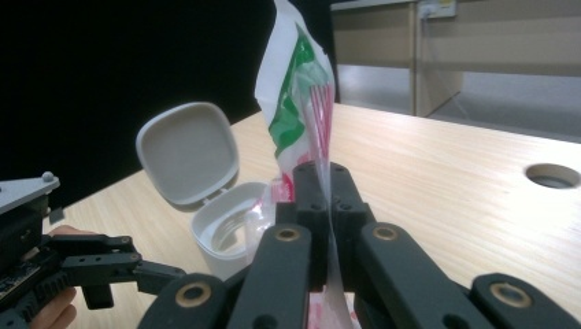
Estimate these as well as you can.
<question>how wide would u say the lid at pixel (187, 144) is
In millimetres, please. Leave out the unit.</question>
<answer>75</answer>
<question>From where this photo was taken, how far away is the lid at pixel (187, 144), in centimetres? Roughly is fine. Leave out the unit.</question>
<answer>24</answer>
